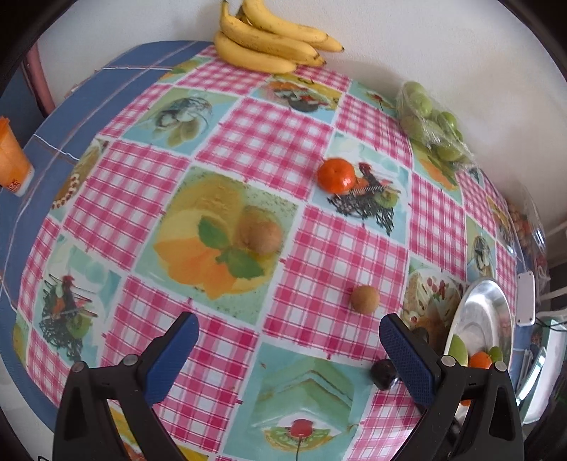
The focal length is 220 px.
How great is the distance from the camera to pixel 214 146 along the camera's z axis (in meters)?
0.204

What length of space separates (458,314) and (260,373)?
0.205 metres

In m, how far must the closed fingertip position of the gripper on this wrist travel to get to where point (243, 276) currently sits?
0.057

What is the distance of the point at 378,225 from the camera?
217 millimetres

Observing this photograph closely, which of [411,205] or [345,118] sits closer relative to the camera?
[411,205]

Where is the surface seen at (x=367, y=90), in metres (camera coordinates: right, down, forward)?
(0.153, -0.305, 0.314)

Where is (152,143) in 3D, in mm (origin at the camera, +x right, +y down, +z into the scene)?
(-154, -121, 190)

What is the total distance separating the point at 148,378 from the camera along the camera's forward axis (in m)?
0.055

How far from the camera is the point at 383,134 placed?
26.8cm

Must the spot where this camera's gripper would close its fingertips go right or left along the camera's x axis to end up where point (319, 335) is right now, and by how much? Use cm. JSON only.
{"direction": "right", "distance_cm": 2.7}

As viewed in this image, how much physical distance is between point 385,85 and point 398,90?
0.029 meters

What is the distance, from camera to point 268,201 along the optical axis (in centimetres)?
19.8

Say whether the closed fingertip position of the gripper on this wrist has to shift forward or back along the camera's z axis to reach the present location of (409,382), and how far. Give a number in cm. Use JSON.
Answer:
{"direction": "back", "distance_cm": 6.1}

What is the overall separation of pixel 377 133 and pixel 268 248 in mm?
242

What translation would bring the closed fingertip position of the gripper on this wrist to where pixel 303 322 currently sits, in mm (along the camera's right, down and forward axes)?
(13, 25, 42)

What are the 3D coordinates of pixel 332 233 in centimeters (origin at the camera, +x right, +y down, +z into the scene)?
(4.3, -1.5, 20.2)

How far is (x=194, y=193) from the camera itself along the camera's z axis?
185 mm

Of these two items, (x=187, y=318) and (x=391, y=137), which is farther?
(x=391, y=137)

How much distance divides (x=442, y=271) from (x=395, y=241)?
84 mm

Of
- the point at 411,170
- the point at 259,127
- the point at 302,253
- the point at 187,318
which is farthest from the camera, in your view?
the point at 411,170

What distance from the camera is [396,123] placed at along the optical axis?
297mm

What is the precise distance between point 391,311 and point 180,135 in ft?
0.968

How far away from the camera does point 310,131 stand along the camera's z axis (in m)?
0.237

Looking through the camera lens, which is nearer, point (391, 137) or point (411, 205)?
point (411, 205)

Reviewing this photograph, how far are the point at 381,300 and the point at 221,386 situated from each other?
16.4 centimetres

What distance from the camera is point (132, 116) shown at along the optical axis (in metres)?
0.196

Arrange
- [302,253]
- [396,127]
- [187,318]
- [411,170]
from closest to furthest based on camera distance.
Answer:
[187,318]
[302,253]
[411,170]
[396,127]
